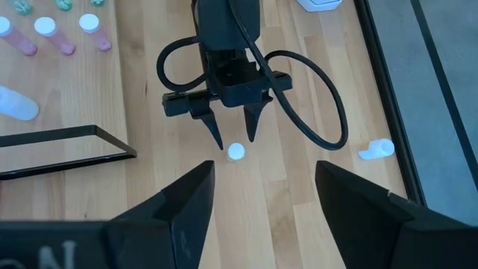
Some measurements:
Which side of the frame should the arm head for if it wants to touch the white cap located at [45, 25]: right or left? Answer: left
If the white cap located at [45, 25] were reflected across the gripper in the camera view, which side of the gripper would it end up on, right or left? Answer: right
